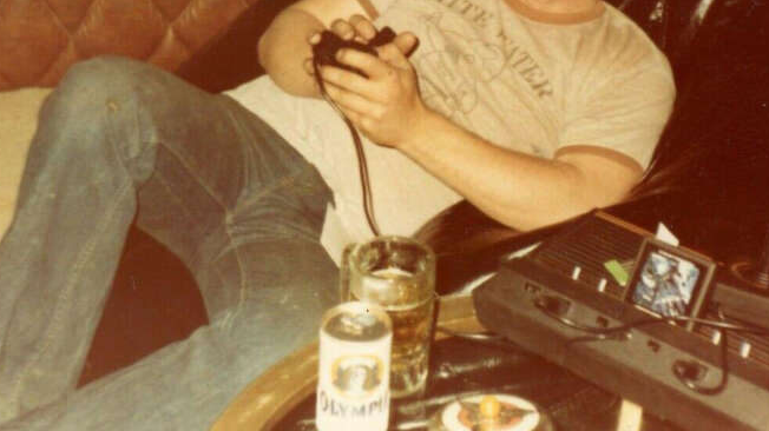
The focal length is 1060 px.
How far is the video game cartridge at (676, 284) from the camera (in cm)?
110.3
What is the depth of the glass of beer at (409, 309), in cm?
122.5
